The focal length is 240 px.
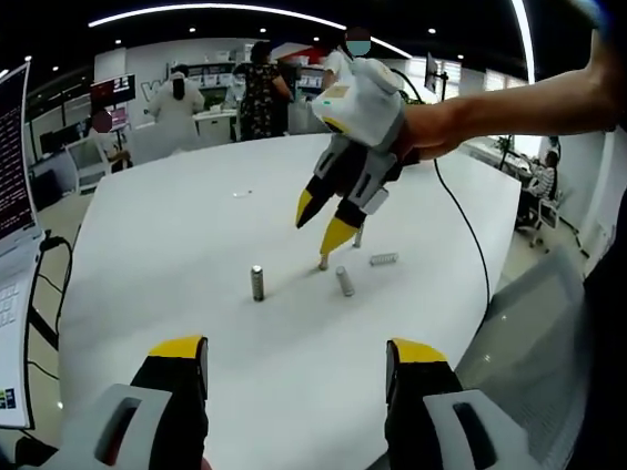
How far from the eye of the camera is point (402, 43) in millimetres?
4156

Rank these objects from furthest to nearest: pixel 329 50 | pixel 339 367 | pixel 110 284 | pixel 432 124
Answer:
pixel 329 50 > pixel 110 284 > pixel 339 367 > pixel 432 124

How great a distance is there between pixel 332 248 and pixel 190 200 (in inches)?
18.11

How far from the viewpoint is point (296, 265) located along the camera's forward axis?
379mm

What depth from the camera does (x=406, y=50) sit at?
4426mm

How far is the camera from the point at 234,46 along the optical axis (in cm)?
412.7

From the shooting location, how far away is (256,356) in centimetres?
24.1

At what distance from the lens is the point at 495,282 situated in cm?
36.6

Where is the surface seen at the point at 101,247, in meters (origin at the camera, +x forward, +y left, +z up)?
(0.353, 0.455, -0.029)

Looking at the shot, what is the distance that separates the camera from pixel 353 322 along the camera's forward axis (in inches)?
11.56

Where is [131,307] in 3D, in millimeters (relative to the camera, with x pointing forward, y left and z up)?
(259, 268, -109)

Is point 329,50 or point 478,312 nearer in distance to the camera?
point 478,312

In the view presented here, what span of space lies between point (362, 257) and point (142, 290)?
374 millimetres

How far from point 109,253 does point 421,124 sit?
1.846 feet

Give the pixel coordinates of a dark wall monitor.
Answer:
(112, 89)

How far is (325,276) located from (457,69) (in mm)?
6414

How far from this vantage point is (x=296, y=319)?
29.2cm

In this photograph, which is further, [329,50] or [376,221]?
[329,50]
